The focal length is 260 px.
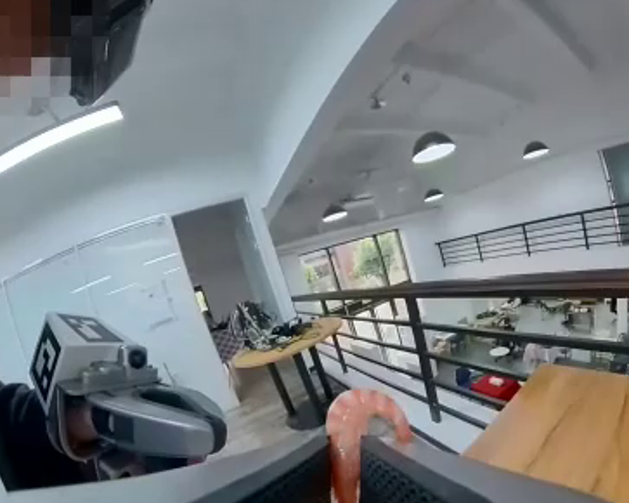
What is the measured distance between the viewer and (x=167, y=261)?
2515mm

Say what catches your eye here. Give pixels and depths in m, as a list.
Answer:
- shrimp (347, 450): 0.086 m

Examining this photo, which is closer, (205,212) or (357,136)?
(205,212)

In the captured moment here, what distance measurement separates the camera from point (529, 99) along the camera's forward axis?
349.7 cm

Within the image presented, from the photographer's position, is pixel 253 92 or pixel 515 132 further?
pixel 515 132

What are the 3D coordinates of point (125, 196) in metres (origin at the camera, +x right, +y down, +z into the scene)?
(-1.895, -0.626, 2.463)

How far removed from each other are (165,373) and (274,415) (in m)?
1.19

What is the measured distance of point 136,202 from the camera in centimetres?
249.1

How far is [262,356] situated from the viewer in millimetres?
1620

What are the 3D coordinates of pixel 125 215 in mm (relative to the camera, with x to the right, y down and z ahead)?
(-1875, -429, 2433)

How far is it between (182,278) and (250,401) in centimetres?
146.4

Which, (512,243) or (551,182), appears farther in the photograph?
(512,243)

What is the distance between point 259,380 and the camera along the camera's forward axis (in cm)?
302.4

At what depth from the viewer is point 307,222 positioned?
5.36 m

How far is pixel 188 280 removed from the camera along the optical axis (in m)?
2.55

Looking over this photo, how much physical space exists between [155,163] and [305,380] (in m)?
2.59

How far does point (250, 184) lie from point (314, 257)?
11.100 ft

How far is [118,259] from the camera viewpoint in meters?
2.36
